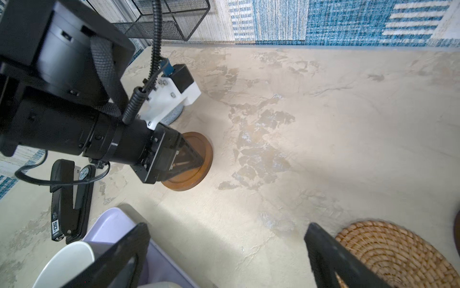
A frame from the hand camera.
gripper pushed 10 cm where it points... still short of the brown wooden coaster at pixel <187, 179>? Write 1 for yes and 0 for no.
1
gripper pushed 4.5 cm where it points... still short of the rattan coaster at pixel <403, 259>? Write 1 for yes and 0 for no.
0
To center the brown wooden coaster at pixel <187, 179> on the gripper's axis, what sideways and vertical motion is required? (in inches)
Move 2.5 in left and 3.5 in down.
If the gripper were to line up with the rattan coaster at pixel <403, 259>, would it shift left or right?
Right, judging by the image.
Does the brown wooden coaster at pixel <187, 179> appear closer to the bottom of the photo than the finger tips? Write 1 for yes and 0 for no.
0.
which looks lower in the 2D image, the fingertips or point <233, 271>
In the 2D image, point <233, 271> appears lower than the fingertips.
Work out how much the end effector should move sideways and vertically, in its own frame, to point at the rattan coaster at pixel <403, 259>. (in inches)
Shift 7.0 in right and 3.3 in down.
